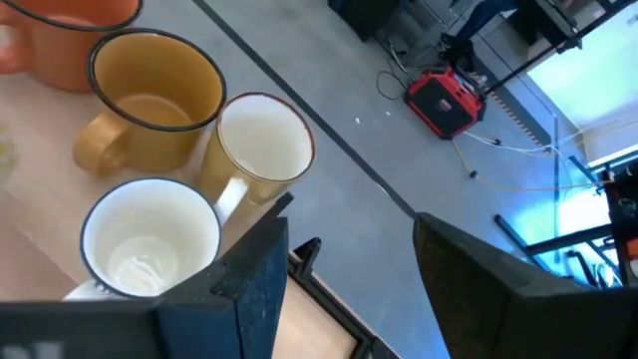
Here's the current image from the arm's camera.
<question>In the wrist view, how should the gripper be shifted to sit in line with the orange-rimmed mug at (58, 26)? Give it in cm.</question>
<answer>Roughly 22.3 cm left and 8.1 cm up.</answer>
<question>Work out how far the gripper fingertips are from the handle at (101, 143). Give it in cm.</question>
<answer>About 24.2 cm from the handle at (101, 143).</answer>
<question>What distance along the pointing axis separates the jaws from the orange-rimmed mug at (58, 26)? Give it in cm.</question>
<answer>Looks like 19.0 cm.</answer>
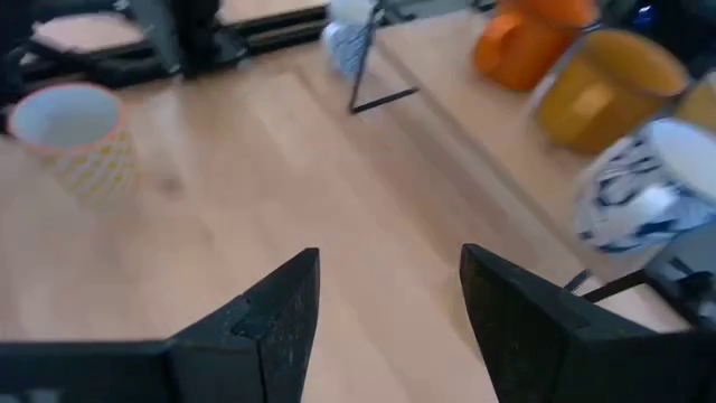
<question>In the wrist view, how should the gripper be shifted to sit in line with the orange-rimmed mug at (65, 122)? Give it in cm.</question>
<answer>Roughly 29.1 cm left and 0.6 cm up.</answer>
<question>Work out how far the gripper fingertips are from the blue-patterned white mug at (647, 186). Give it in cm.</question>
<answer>About 26.8 cm from the blue-patterned white mug at (647, 186).</answer>
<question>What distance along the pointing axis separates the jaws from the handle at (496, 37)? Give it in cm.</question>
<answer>Looks like 33.4 cm.</answer>
